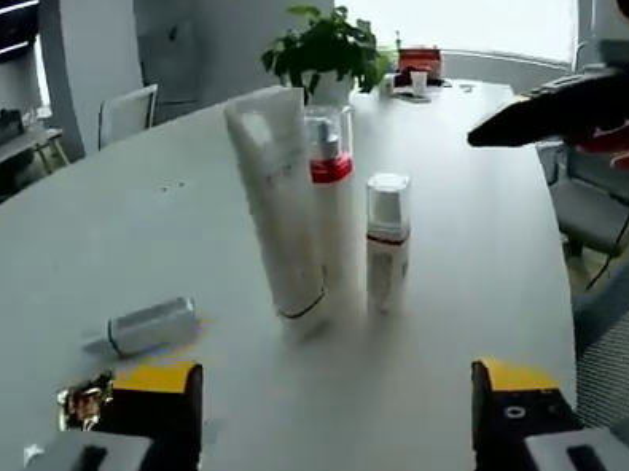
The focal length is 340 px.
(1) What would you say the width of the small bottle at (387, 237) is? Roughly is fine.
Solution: 3 cm
